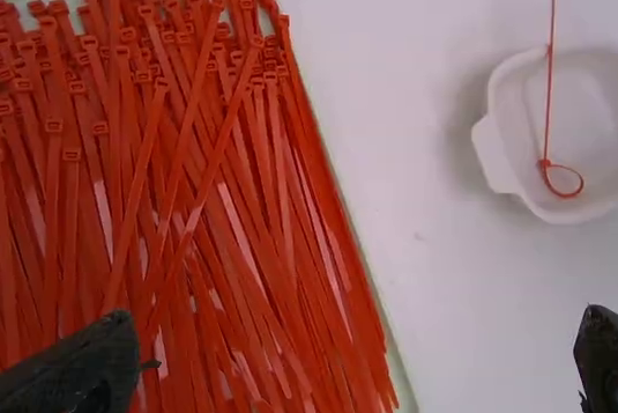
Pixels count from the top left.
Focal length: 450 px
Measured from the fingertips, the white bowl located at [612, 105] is 17 inches away.
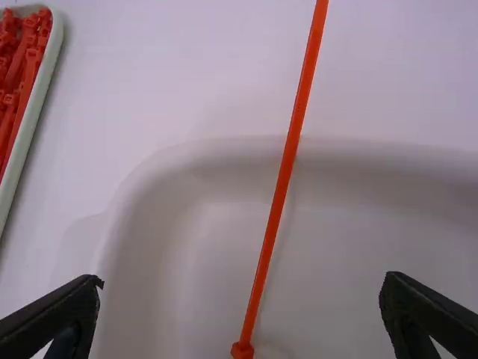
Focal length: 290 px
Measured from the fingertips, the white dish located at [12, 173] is 8 inches away.
